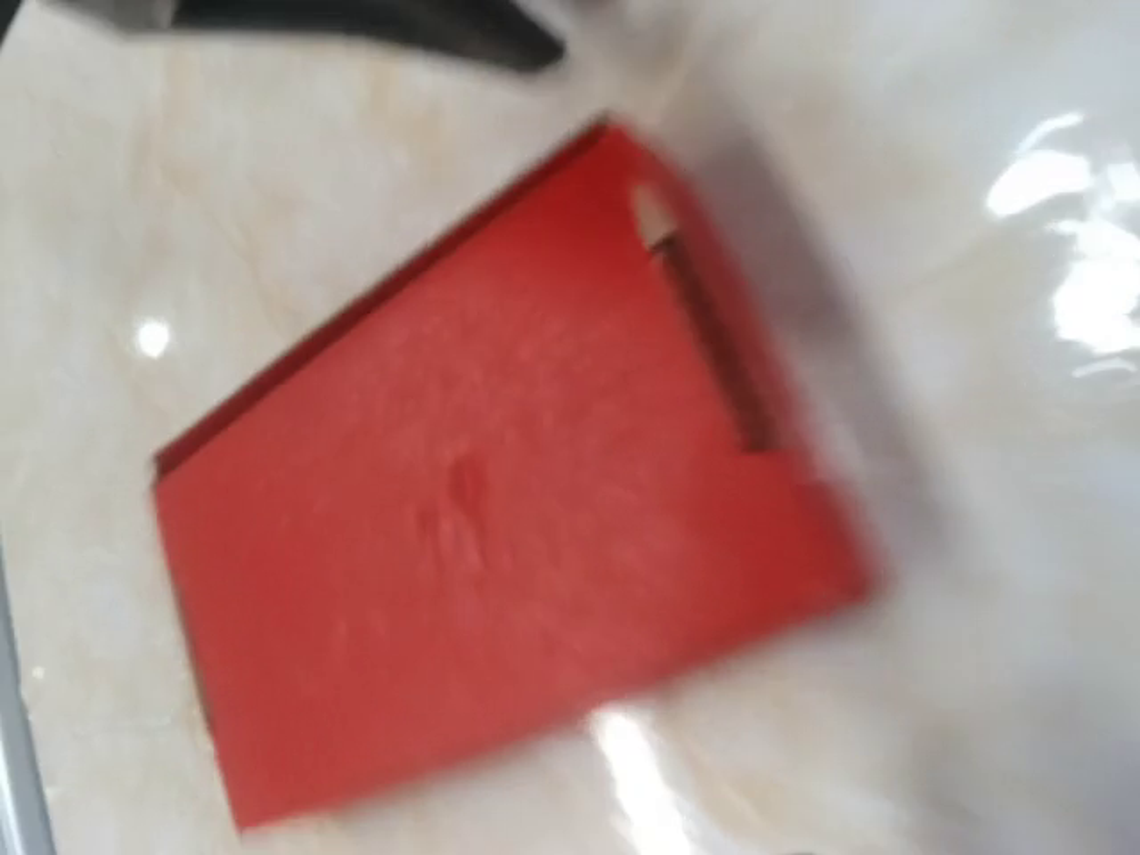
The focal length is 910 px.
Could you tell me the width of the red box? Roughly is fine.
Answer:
Approximately 8 cm
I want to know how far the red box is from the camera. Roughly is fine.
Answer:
Approximately 15 cm
